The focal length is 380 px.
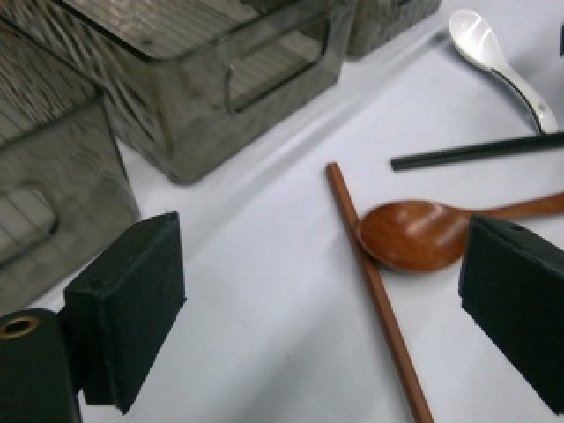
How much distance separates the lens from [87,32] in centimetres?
17.0

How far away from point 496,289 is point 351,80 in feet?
0.761

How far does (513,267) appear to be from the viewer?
7.7 cm

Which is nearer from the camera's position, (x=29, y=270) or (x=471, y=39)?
(x=29, y=270)

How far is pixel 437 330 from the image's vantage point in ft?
0.572

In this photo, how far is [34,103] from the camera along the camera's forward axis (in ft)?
0.662

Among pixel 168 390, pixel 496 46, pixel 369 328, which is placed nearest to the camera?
pixel 168 390

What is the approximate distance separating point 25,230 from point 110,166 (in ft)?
0.221

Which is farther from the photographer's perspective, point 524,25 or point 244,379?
point 524,25

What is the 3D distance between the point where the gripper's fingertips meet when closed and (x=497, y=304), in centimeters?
4.9

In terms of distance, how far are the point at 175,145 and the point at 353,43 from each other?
173mm

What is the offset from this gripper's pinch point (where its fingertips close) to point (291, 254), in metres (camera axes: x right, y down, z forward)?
(-0.007, 0.014, 0.079)

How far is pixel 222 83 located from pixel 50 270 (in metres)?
0.112

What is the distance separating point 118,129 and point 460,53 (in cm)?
26.8

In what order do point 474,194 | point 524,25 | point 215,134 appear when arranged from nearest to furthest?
point 215,134 → point 474,194 → point 524,25

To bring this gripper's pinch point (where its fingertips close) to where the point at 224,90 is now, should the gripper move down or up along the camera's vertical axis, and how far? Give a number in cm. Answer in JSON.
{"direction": "up", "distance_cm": 6.6}

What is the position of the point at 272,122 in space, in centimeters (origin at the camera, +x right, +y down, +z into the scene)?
(-0.6, -5.6, 23.9)

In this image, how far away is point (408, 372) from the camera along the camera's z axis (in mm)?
156

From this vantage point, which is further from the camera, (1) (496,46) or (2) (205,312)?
(1) (496,46)

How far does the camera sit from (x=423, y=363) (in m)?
0.164

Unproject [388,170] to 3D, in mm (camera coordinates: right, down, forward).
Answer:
(65, -25, 232)

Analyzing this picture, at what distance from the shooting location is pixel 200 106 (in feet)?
0.588

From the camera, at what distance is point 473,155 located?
242 millimetres

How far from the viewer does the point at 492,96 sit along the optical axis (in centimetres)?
28.8

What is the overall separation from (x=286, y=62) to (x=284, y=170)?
0.352ft

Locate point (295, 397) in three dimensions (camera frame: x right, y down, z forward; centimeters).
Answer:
(0.5, 7.5, 15.3)

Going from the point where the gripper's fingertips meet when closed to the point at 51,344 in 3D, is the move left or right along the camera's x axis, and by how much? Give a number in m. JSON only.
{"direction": "left", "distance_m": 0.047}
